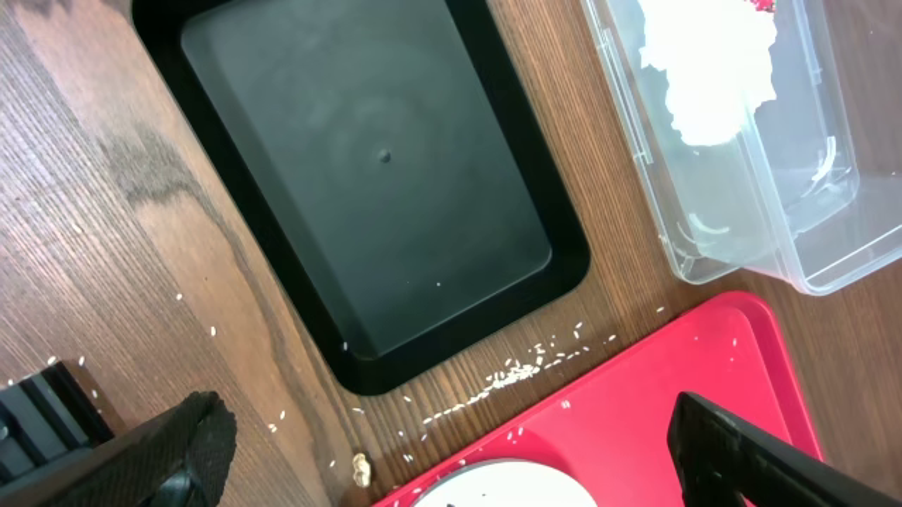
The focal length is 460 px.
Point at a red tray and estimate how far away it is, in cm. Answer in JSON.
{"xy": [594, 431], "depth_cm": 37.5}
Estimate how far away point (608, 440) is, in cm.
37.9
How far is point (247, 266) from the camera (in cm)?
30.3
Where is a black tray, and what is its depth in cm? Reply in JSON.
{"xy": [353, 97], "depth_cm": 30.2}
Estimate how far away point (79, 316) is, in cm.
28.5
